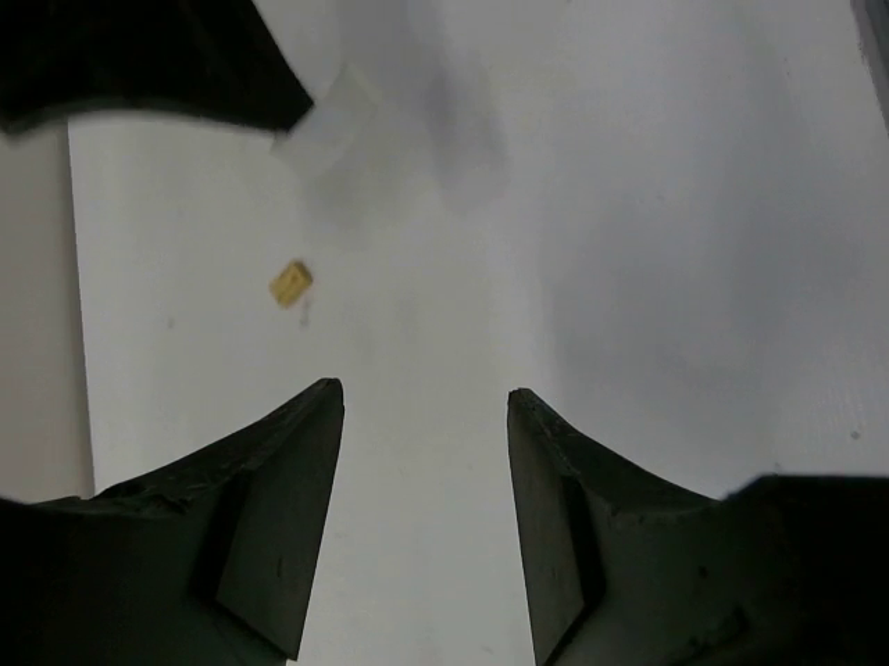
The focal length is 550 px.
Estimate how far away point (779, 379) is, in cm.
28.8
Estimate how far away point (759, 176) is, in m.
0.297
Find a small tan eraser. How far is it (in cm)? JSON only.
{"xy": [295, 278], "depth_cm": 43.2}
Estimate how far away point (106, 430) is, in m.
0.552
